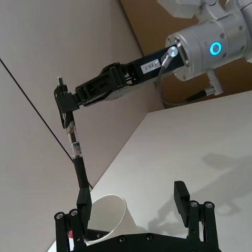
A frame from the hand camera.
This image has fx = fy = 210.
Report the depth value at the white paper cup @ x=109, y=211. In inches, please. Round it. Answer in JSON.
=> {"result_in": 14}
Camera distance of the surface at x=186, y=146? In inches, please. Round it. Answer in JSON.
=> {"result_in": 23}
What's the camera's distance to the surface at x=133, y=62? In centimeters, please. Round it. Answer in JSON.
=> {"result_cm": 22}
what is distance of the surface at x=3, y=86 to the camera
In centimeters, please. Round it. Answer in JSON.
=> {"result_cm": 45}
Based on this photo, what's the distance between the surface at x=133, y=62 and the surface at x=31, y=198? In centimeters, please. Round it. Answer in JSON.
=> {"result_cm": 40}
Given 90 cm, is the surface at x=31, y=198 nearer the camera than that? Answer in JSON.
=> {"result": true}
